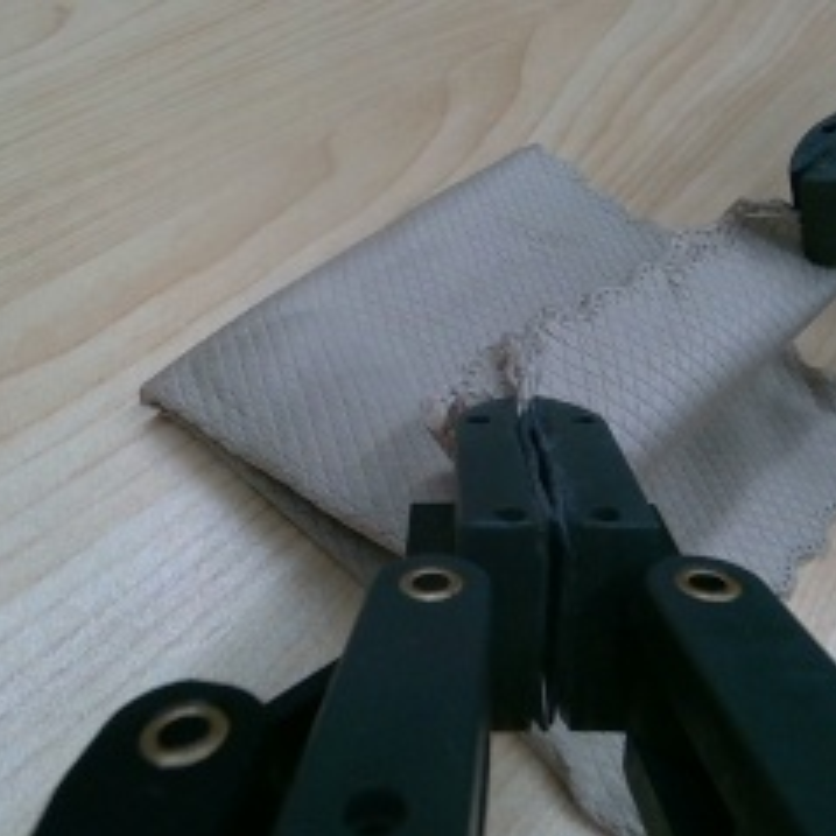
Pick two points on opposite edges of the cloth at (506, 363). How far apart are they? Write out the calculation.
Physical size ≈ 15.0 cm
Edge pixels: (188, 353), (828, 374)
Size in pixels = √((828 − 188)² + (374 − 353)²) = 640 px
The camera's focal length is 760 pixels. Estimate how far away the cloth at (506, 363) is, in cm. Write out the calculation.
Depth = focal length × physical size / size in pixels = 760 × 15.0 / 640 = 17.8 cm
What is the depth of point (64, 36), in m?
0.225
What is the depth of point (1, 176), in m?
0.187
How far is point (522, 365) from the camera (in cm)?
11.7
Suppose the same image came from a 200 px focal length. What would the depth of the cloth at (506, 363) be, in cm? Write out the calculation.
Depth = focal length × physical size / size in pixels = 200 × 15.0 / 640 = 4.7 cm
